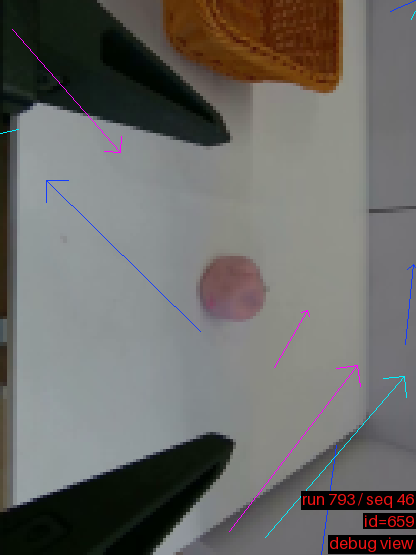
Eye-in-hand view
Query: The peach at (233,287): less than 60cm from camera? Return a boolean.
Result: true
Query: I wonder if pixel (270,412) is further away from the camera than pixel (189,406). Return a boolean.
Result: true
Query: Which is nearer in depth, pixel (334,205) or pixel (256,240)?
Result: It looks like pixel (256,240) is nearer.
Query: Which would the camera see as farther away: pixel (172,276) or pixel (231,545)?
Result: Pixel (231,545) is the farther one.
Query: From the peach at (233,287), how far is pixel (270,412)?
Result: Roughly 20.5cm.
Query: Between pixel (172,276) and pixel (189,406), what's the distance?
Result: Best guess: 13.2cm.
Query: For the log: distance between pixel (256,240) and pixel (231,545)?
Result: Somewhere around 34.6cm.
